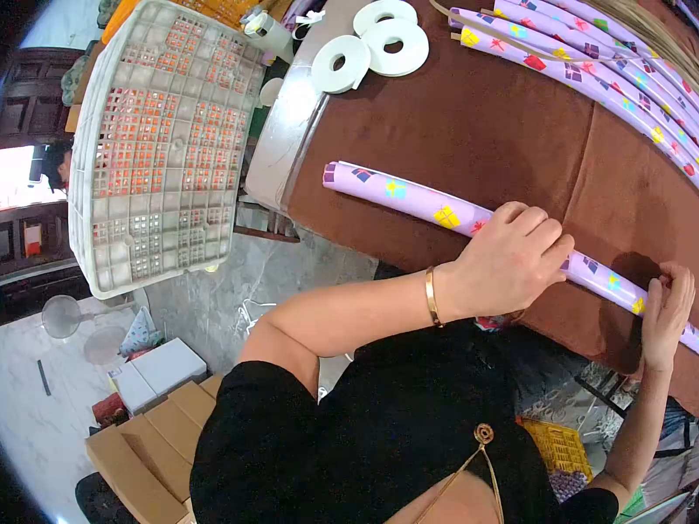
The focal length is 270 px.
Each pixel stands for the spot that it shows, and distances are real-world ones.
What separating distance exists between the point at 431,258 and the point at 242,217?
1260mm

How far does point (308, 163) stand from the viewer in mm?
310

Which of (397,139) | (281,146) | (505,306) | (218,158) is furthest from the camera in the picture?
(218,158)

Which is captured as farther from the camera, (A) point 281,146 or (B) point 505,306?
(A) point 281,146

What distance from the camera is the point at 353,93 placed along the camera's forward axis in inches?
10.77

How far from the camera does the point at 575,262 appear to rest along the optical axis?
19.2 centimetres

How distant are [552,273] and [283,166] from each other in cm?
32.2

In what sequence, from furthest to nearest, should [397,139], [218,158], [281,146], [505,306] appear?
[218,158], [281,146], [397,139], [505,306]

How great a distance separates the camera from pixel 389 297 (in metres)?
0.252

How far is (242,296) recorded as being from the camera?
1445 millimetres

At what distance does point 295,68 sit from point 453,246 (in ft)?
1.034

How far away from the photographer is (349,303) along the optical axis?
0.265 meters

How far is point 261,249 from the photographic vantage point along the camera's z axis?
131.7 cm

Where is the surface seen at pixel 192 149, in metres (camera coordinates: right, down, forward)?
(-0.377, -0.262, 0.513)

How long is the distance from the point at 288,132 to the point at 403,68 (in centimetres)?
16.4

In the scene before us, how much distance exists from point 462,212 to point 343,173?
0.415ft

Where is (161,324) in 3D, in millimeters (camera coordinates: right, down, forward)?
(-1771, 582, 2006)

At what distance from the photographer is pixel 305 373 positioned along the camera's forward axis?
0.837 ft

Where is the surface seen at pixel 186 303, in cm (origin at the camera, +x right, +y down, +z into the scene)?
(-127.2, 31.5, 178.0)

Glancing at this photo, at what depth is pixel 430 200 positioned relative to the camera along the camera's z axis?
240mm

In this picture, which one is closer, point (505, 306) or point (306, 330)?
point (505, 306)

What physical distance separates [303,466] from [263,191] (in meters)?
0.387
